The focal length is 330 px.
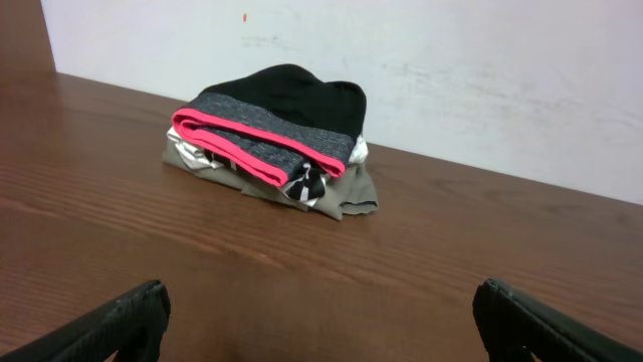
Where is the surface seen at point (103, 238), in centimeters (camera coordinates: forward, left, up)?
(30.1, 20.5, -5.3)

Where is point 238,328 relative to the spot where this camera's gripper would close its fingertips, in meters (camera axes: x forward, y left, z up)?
(0.160, 0.066, -0.082)

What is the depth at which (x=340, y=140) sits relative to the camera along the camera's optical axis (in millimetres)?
356

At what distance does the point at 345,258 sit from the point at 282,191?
0.330 ft

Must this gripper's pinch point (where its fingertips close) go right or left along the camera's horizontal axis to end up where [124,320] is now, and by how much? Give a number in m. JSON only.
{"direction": "left", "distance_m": 0.045}

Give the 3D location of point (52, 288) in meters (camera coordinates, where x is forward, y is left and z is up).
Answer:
(0.251, 0.211, -0.083)

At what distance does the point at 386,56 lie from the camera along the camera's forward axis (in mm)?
529

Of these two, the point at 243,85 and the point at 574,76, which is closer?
the point at 243,85

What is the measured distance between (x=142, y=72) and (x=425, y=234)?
0.549 meters

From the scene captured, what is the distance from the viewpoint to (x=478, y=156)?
24.10 inches

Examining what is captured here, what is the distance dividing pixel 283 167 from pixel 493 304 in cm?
26.1

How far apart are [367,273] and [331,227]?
0.073m

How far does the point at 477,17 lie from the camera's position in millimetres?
490

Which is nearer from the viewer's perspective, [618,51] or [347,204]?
[347,204]

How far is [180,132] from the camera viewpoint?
0.350m

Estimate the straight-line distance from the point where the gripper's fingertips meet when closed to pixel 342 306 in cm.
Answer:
21.3

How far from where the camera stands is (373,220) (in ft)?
1.351

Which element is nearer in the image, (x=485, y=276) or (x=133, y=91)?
(x=485, y=276)

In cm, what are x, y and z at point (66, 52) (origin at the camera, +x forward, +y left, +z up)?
(57.1, 45.5, 22.8)

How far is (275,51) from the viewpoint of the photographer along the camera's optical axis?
539 millimetres

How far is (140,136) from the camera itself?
0.469 m

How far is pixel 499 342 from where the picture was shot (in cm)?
8.5

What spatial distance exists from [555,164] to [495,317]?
0.657 metres

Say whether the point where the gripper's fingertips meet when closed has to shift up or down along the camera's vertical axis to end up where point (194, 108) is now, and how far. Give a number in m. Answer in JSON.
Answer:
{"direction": "up", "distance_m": 0.111}

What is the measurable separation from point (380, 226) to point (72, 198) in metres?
0.341

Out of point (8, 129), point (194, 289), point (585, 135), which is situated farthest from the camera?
point (585, 135)

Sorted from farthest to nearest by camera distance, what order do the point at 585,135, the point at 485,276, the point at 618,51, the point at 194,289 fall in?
1. the point at 585,135
2. the point at 618,51
3. the point at 485,276
4. the point at 194,289
